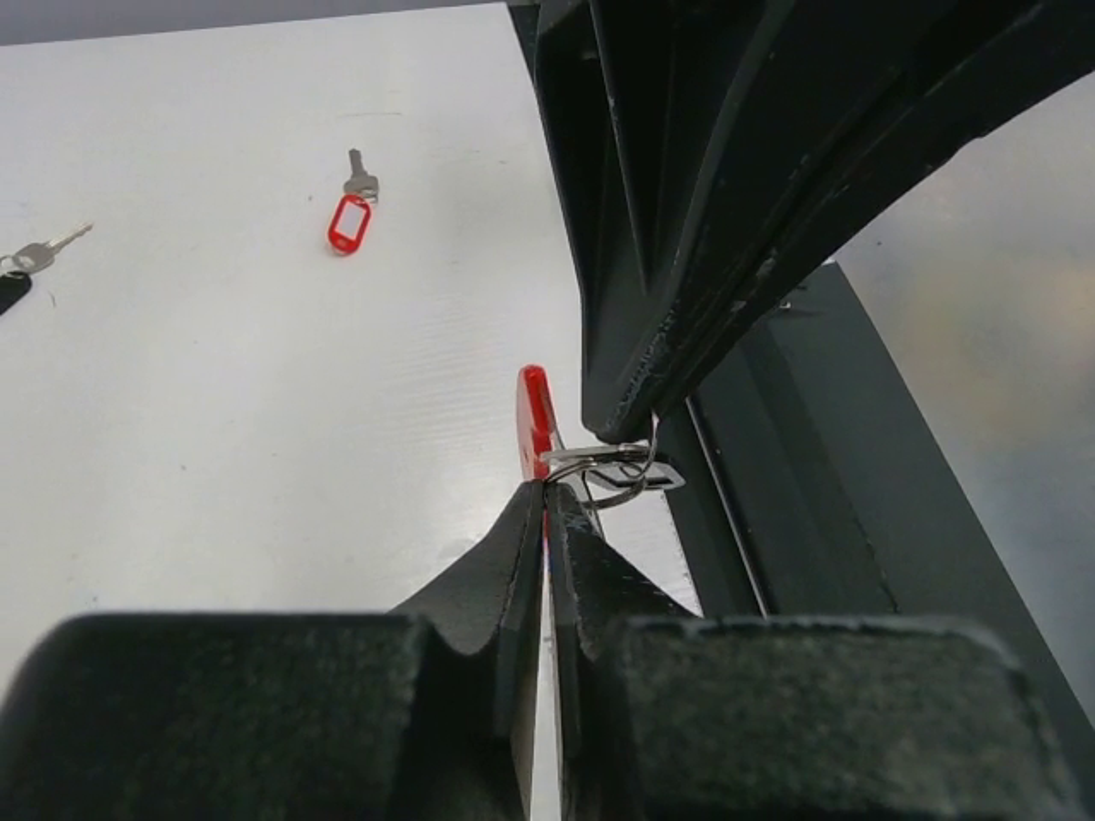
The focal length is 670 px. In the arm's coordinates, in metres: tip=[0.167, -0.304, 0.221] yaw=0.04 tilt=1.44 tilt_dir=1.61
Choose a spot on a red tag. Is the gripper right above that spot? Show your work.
Red tag: at (351, 214)
Spot straight below the gripper: (532, 680)
Error right in the image ≈ -0.129 m
Error up in the image ≈ 0.295 m
Image right, in the arm's axes = (cos(yaw), sin(yaw)) = (cos(0.04), sin(0.04)) = (0.999, 0.040)
Image up, in the arm's axes = (-sin(yaw), cos(yaw)) = (-0.040, 0.999)
Move = error right × image right + error up × image up = -0.129 × (0.999, 0.040) + 0.295 × (-0.040, 0.999) = (-0.141, 0.290) m
Target = tip + move = (0.167, -0.304) + (-0.141, 0.290) = (0.026, -0.014) m
Distance to move = √((-0.141)² + 0.290²) = 0.322 m
Lined up (within 0.02 m)? 0.322 ≥ 0.02, so no
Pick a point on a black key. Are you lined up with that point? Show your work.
Black key: at (17, 283)
Spot straight below the gripper: (532, 680)
Error right in the image ≈ -0.333 m
Error up in the image ≈ 0.233 m
Image right, in the arm's axes = (cos(yaw), sin(yaw)) = (cos(0.04), sin(0.04)) = (0.999, 0.040)
Image up, in the arm's axes = (-sin(yaw), cos(yaw)) = (-0.040, 0.999)
Move = error right × image right + error up × image up = -0.333 × (0.999, 0.040) + 0.233 × (-0.040, 0.999) = (-0.342, 0.219) m
Target = tip + move = (0.167, -0.304) + (-0.342, 0.219) = (-0.175, -0.085) m
Distance to move = √((-0.342)² + 0.219²) = 0.406 m
Lined up (within 0.02 m)? 0.406 ≥ 0.02, so no
